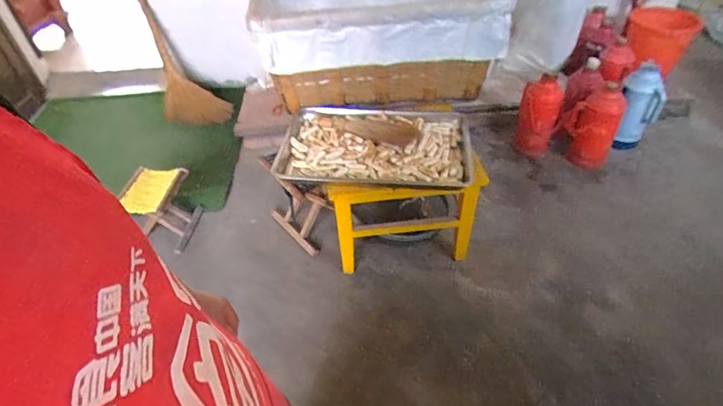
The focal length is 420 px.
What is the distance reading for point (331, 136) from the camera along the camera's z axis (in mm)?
1427

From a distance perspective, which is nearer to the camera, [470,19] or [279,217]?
[470,19]

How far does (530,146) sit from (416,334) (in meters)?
1.238

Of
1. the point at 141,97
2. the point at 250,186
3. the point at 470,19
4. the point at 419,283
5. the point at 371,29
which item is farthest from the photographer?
the point at 141,97

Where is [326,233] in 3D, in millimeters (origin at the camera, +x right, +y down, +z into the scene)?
(-132, 115, 1590)

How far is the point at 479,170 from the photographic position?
4.290ft

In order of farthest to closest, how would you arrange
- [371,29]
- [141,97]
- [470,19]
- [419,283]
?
[141,97]
[419,283]
[470,19]
[371,29]

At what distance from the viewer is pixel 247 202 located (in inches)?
71.77

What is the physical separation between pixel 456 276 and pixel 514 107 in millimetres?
1111

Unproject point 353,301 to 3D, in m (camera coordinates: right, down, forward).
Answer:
(-0.027, 0.350, 1.505)

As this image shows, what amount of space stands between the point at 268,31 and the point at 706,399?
164.6 centimetres

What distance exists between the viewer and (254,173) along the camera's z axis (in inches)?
74.77

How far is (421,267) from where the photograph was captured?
159.6 cm

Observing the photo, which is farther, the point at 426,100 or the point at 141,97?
the point at 141,97

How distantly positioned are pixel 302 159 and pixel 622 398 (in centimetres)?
121.6

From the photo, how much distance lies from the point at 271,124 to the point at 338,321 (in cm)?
107.6

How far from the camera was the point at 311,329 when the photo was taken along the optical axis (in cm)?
147.3

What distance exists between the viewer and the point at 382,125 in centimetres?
145.7

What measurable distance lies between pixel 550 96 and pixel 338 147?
4.063 ft

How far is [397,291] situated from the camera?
154.0 centimetres

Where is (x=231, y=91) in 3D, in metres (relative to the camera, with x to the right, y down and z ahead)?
(-0.747, -0.638, 2.423)

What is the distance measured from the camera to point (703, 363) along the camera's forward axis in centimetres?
126.5

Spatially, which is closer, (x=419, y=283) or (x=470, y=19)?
(x=470, y=19)
